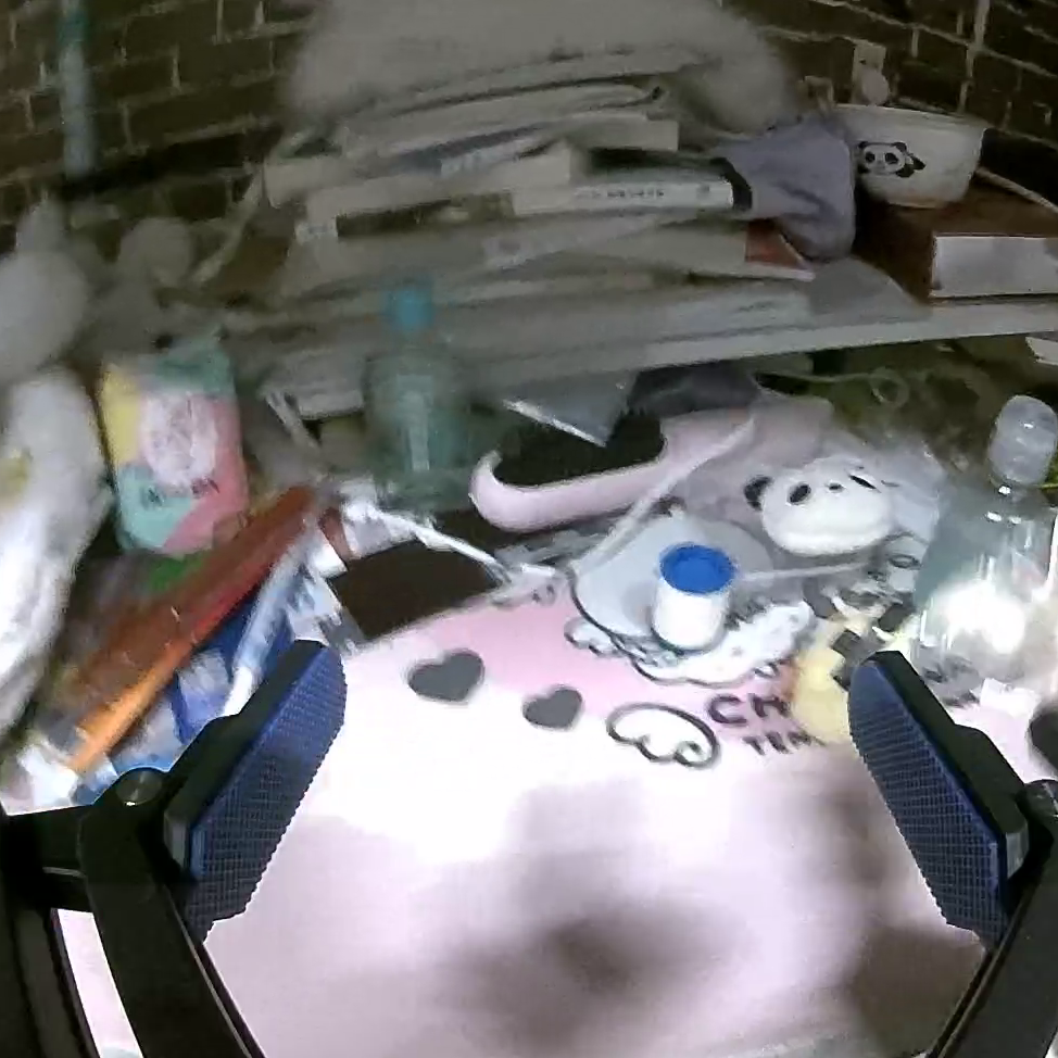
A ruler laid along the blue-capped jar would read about 4.3 cm.
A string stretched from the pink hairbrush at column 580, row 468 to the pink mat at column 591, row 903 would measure 19.2 cm.
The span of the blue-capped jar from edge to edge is 2.9 cm.
